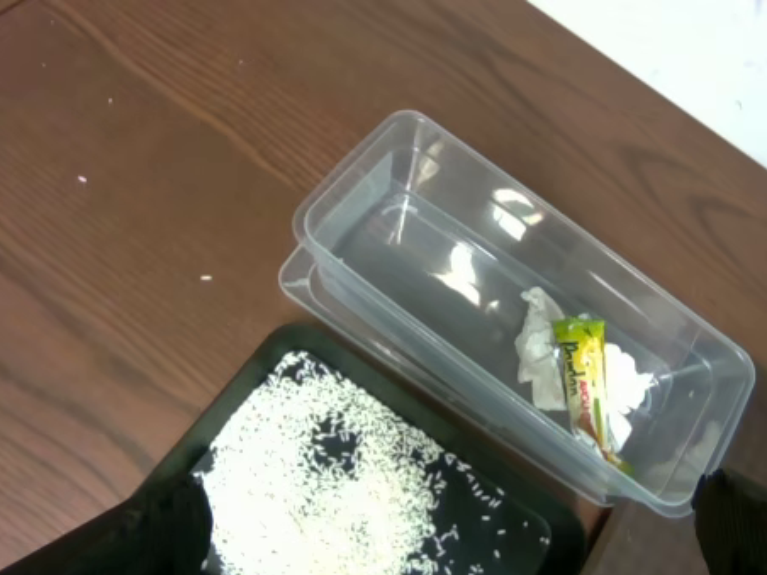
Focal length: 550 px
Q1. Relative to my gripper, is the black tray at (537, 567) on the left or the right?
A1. right

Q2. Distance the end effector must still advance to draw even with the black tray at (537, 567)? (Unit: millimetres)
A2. 211 mm

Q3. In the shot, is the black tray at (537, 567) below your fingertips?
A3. yes

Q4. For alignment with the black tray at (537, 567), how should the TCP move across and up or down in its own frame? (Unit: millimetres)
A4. right: 66 mm, down: 283 mm

